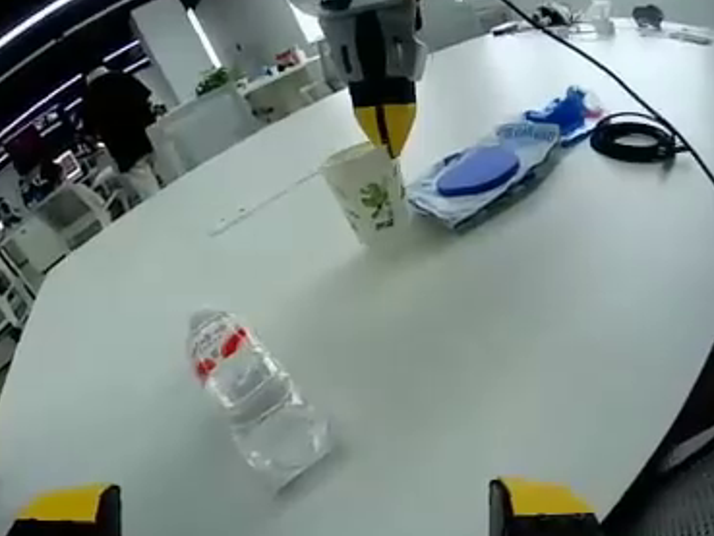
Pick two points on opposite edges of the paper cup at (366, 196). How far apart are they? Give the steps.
Actual size ≈ 5.8 cm
Edges: (341, 210), (400, 177)
Size in the image = √((400 − 341)² + (210 − 177)²) = 68 px
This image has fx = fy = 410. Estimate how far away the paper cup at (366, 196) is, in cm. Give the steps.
Distance = focal length × actual size ÷ size in the image = 410 × 5.8 ÷ 68 = 35.0 cm
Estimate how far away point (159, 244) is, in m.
0.682
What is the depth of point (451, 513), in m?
0.174
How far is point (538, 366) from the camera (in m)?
0.212
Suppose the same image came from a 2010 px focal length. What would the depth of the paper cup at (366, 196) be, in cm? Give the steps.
Distance = focal length × actual size ÷ size in the image = 2010 × 5.8 ÷ 68 = 171.4 cm
